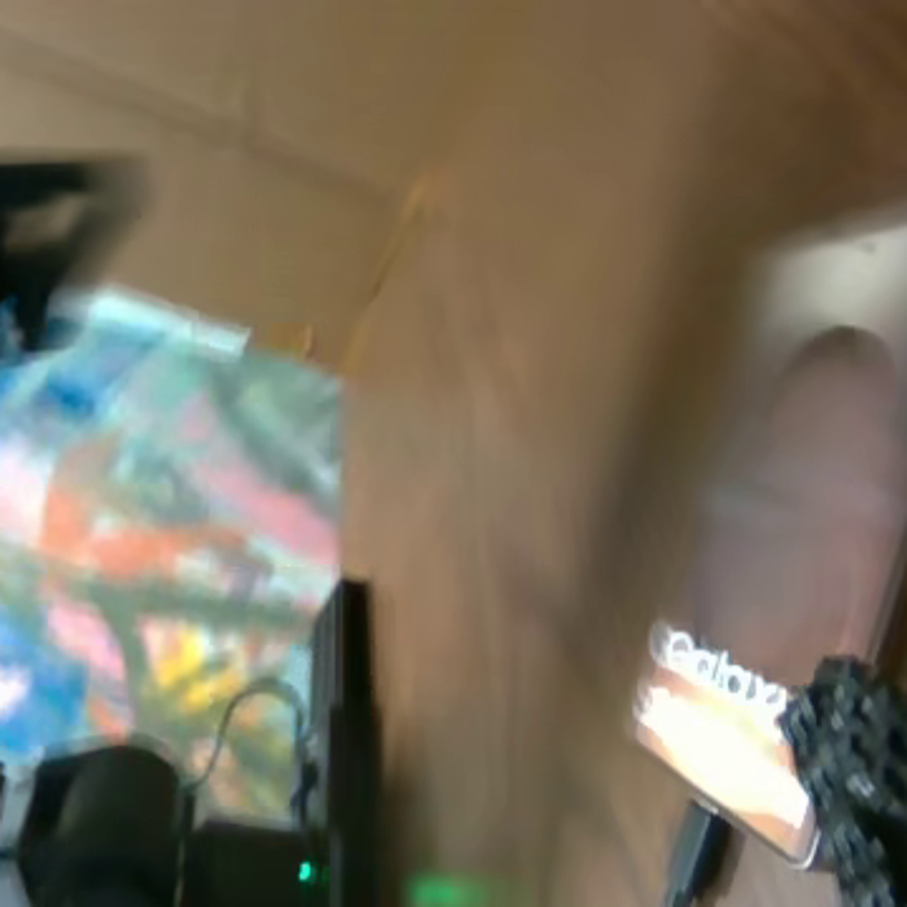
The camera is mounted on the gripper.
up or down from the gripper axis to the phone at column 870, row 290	up
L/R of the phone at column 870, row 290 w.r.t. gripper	right
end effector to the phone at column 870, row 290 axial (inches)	5.4
